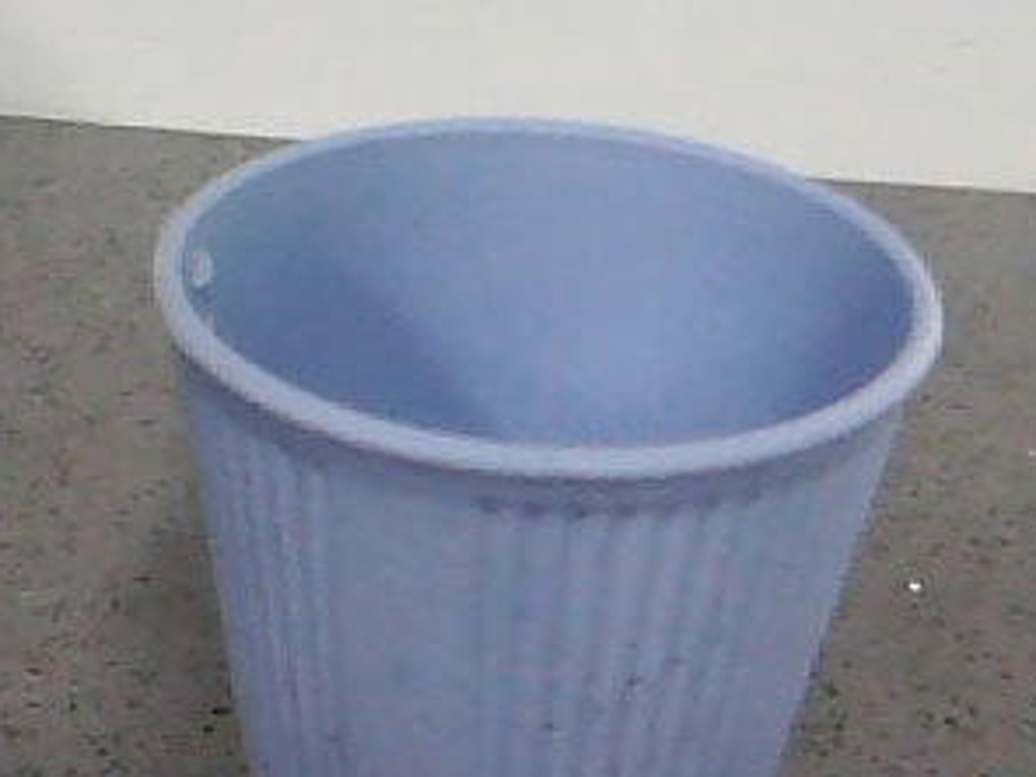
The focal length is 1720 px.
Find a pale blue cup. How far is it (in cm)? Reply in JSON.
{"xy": [544, 607], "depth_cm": 15.6}
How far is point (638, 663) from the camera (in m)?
0.17
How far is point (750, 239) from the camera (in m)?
0.20
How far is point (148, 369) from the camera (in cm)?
37.6
